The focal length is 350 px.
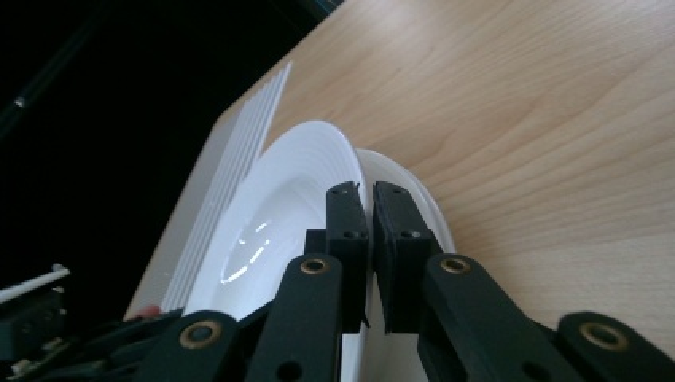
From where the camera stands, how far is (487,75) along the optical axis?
0.212m

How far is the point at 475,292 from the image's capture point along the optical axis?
0.205ft

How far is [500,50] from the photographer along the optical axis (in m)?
0.214

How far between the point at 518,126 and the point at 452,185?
4.5 centimetres

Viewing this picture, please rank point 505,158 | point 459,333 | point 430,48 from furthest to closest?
point 430,48 > point 505,158 > point 459,333

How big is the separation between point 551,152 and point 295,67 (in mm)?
440

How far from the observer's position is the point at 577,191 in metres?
0.143

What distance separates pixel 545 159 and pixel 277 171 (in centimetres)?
14.3

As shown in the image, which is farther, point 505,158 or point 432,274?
point 505,158

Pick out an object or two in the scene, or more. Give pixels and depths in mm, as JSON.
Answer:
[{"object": "top plate", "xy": [279, 209], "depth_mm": 226}]

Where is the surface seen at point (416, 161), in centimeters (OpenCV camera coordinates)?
(5.1, -1.9, 22.4)

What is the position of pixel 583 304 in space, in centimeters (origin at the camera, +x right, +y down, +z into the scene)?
(8.8, 4.1, 12.3)

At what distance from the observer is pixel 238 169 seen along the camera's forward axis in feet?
1.631

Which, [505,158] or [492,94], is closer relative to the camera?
[505,158]

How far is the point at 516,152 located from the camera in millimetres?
172

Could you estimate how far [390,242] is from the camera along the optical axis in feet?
0.257

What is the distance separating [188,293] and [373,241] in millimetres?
385

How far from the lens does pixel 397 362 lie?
95mm
